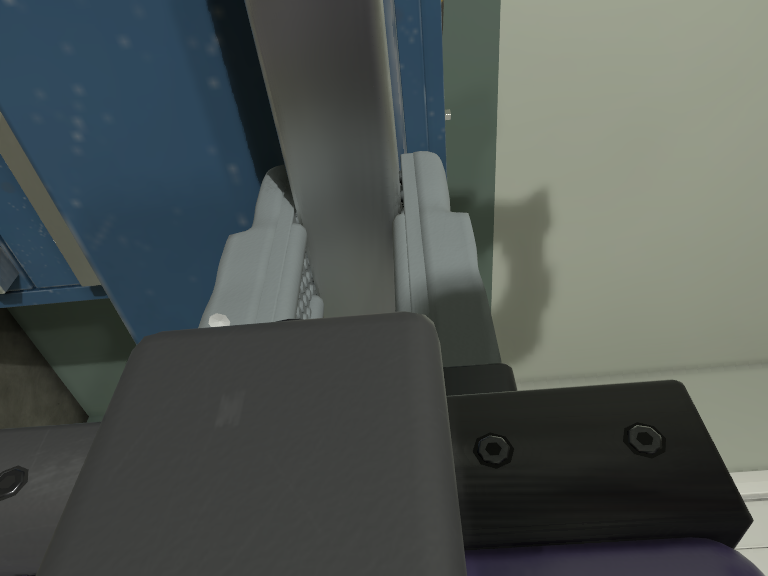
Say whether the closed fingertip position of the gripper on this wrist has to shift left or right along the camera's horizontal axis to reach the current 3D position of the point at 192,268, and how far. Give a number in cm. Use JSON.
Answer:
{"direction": "left", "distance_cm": 5.5}

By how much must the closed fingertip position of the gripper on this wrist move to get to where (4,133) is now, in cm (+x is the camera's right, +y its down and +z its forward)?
(-31.6, -10.8, 32.7)

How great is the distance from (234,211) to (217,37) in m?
0.050

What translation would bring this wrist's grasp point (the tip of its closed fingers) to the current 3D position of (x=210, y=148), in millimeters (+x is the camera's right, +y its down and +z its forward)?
(-40, -15, -1)

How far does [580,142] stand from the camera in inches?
41.12

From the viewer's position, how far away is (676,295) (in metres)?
1.306

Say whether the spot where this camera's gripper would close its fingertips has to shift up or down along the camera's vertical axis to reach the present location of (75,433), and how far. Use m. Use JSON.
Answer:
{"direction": "down", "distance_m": 0.043}

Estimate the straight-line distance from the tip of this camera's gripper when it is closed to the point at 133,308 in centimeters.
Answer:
9.3

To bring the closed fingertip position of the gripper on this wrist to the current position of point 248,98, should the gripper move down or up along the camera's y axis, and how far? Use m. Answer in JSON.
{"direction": "up", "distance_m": 0.025}

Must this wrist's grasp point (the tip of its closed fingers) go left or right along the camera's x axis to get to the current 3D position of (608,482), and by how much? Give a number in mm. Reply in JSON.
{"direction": "right", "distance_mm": 32}

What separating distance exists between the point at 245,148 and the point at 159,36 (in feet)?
0.110

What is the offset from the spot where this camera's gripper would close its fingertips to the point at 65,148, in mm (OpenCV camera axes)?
(-80, -15, -2)

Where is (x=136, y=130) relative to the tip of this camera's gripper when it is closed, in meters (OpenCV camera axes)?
(-0.059, -0.019, -0.005)

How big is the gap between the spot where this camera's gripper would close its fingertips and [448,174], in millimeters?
956

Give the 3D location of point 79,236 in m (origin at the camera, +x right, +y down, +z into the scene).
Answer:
(-0.093, -0.016, 0.174)

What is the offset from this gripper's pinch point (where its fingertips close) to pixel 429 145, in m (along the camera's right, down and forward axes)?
(0.050, -0.111, 0.380)

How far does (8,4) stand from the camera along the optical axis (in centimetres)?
13.0

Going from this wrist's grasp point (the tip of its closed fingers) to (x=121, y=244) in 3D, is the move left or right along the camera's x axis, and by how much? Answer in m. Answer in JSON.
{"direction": "left", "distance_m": 0.075}

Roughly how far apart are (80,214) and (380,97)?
0.352 ft

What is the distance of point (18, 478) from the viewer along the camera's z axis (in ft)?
0.237
